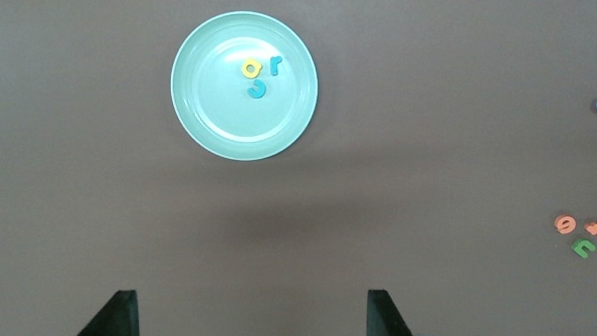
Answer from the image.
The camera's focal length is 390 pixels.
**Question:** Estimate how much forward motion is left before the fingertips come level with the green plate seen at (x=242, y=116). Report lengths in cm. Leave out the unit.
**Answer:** 38.7

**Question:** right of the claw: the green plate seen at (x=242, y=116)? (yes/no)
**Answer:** No.

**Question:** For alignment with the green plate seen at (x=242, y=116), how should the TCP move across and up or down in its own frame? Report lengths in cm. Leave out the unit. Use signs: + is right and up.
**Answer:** (-4.0, 7.7)

